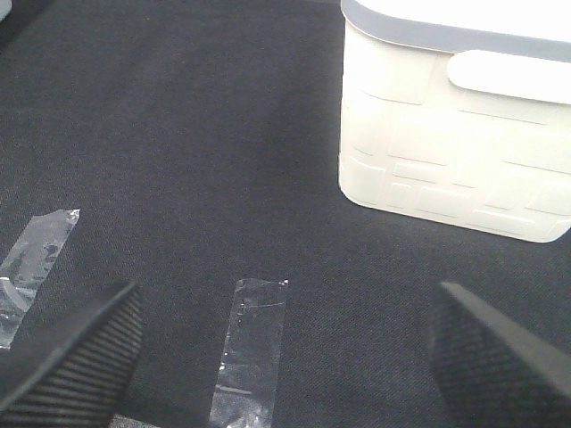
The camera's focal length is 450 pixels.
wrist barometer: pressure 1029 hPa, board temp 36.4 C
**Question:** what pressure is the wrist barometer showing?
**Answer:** It's showing 1029 hPa.

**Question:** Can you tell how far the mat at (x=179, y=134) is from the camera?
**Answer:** 49.6 cm

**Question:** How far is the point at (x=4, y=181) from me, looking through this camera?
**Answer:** 45.1 cm

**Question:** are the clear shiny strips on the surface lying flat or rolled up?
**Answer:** They're lying flat on the surface.

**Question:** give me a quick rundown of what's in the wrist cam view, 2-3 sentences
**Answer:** A white plastic container with a grey top edge sits on a black surface at the upper right, partly cut off by the frame. Clear, shiny tape-like strips are on the surface toward the lower left. Two blurry, ribbed grey gripper fingers come in from the bottom corners.

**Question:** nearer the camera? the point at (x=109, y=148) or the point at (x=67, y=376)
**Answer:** The point at (x=67, y=376)

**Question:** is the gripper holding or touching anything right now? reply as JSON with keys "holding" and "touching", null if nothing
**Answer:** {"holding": null, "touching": null}

